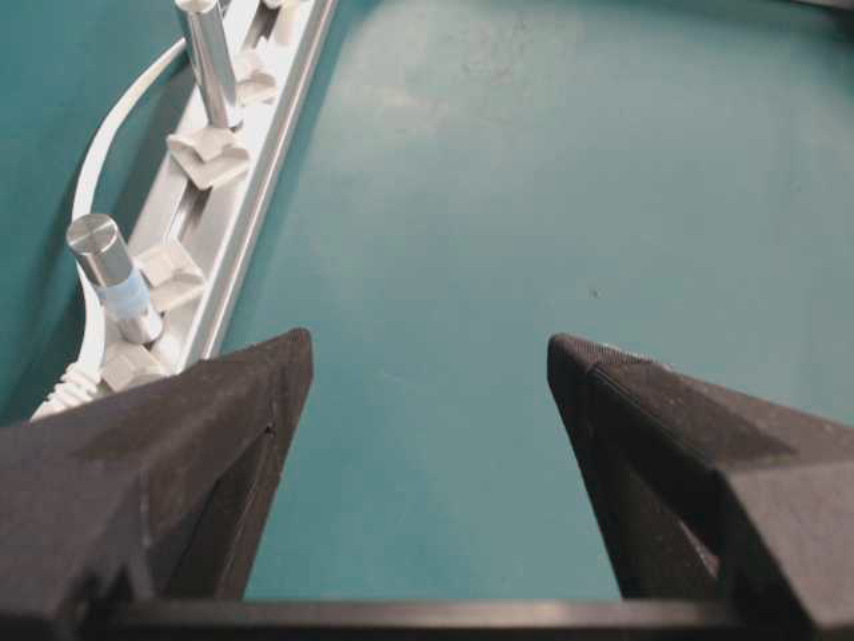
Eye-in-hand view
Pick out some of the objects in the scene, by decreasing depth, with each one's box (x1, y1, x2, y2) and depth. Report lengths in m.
white plastic clip: [234, 39, 278, 107]; 0.288 m
white plastic clip: [167, 126, 250, 190]; 0.270 m
silver aluminum rail: [129, 0, 336, 374]; 0.264 m
white plastic clip: [135, 240, 204, 314]; 0.250 m
metal cylinder: [175, 0, 243, 128]; 0.237 m
white plastic clip: [101, 342, 167, 393]; 0.235 m
white cable: [33, 39, 185, 418]; 0.224 m
metal cylinder: [67, 214, 163, 345]; 0.199 m

